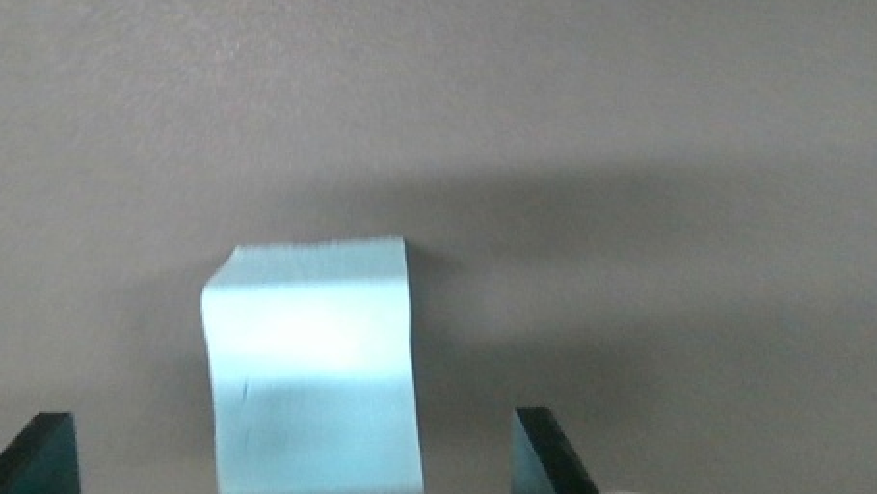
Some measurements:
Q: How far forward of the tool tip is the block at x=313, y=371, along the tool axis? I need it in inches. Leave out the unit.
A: 1.6
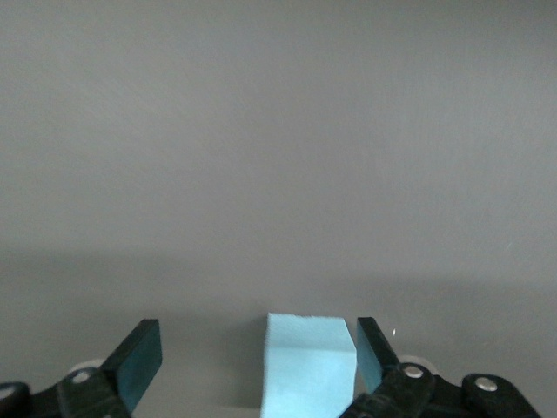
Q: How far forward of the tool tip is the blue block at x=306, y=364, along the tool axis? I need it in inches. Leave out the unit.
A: 2.2
